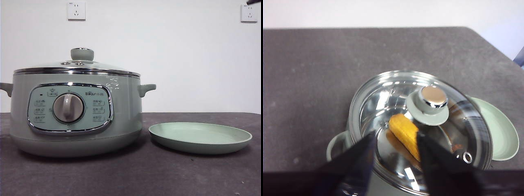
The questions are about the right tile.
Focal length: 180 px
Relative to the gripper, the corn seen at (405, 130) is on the right.
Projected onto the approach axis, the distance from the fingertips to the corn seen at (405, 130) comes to 19.0 cm.
